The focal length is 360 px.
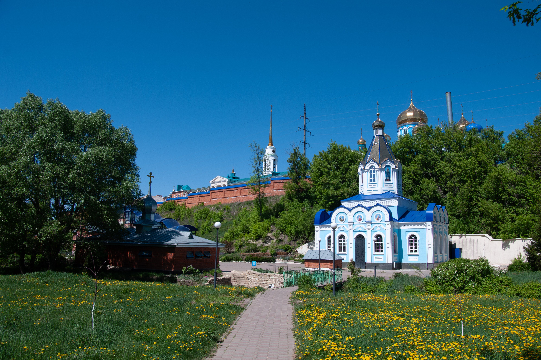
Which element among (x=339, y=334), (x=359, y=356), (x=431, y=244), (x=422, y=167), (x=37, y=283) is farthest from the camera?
(x=422, y=167)

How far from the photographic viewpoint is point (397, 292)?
1498cm

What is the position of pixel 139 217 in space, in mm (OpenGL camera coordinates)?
(-9852, -2819, -27000)

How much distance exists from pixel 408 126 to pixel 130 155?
42.0 meters

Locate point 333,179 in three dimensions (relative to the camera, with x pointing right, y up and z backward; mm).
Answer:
(7130, 111, -40344)

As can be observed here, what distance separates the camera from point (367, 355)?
6.18 metres

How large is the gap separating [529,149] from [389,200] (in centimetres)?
1319

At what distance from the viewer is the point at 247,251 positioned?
134 ft

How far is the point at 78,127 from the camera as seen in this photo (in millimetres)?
19734

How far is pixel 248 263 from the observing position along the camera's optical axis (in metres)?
34.8

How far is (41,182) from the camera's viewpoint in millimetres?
17453

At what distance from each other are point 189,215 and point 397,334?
52.8m

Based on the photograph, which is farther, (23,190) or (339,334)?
(23,190)

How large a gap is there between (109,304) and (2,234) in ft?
35.8

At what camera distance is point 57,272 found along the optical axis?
18500 mm

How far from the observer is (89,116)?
20516mm

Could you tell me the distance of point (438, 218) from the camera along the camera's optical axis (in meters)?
29.0

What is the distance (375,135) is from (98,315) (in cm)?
2924

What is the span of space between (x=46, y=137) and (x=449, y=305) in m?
19.2

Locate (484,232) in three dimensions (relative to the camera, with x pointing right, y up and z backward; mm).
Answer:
(19186, -4697, -32156)

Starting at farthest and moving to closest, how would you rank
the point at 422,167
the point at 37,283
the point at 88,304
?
the point at 422,167
the point at 37,283
the point at 88,304

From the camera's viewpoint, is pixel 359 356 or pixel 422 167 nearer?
pixel 359 356

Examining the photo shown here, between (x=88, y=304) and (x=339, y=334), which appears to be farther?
(x=88, y=304)
